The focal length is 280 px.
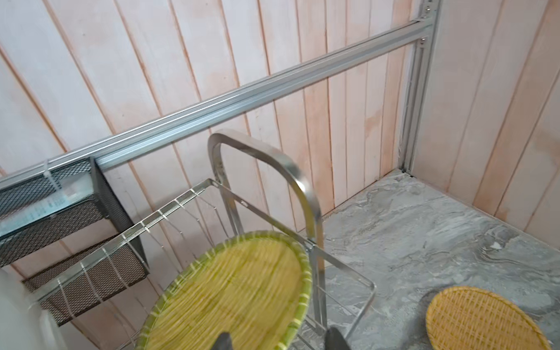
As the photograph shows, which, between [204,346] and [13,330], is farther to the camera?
[204,346]

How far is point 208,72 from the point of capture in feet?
1.51

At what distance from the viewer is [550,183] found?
601 millimetres

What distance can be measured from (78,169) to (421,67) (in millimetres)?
752

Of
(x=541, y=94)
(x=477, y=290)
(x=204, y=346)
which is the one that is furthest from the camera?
(x=541, y=94)

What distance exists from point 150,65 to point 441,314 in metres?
0.63

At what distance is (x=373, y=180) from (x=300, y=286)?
66.7cm

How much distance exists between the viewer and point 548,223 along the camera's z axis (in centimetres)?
63.1

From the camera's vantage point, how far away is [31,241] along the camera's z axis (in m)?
0.29

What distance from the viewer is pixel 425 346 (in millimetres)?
479

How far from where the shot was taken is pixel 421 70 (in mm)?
713

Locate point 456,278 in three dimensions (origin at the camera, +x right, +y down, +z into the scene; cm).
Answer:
(36.0, 20.0, 56.3)

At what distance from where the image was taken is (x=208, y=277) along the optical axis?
29.8 cm

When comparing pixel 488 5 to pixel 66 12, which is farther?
pixel 488 5

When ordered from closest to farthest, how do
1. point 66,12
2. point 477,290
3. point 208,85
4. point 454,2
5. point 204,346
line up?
point 204,346, point 66,12, point 208,85, point 477,290, point 454,2

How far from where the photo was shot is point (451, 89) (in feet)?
2.28

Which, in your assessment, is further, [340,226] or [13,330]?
[340,226]

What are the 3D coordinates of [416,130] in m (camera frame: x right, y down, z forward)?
(0.392, -0.117, 0.804)

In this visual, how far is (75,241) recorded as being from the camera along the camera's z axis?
43.4 cm

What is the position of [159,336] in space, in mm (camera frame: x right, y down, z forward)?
(-112, 142, 254)

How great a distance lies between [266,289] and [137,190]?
31.9 cm

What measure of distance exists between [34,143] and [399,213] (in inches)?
28.98

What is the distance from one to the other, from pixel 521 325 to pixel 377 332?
0.785ft
